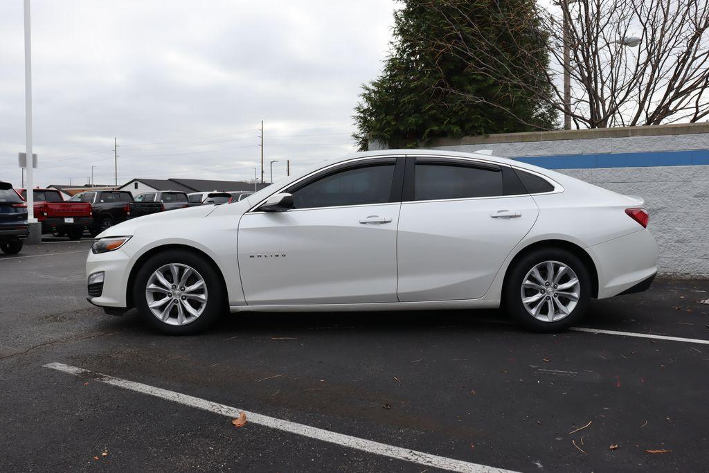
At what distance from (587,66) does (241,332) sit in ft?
26.2

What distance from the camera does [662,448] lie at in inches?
110

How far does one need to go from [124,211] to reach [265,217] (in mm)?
16642

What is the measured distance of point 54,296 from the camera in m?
7.05

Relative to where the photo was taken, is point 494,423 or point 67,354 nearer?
point 494,423

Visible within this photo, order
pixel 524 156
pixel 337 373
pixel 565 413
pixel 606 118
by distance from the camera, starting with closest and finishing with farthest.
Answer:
pixel 565 413
pixel 337 373
pixel 524 156
pixel 606 118

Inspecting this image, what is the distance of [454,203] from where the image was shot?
4.95 meters

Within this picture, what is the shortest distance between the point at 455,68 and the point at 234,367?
794 cm

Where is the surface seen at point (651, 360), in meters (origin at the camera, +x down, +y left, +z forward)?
(0.92, -2.22, 4.18)

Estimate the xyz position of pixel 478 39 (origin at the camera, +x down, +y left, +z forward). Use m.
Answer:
(-3.51, -2.20, 10.00)

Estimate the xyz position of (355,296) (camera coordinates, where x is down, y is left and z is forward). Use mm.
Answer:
(519, -9, 4828)

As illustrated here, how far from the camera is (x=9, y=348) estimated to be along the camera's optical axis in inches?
179

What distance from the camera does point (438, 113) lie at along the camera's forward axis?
9.80 m

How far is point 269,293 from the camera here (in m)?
4.85

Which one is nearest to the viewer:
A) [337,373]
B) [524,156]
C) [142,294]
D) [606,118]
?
[337,373]

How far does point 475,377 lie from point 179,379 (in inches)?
78.7

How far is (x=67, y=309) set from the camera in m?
6.12

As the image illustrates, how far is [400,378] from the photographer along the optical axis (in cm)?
382

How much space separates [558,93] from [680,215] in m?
3.60

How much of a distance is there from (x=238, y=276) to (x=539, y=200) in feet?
8.99

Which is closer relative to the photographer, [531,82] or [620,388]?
[620,388]

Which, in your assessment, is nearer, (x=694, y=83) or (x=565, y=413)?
(x=565, y=413)

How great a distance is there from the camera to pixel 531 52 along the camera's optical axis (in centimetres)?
1010
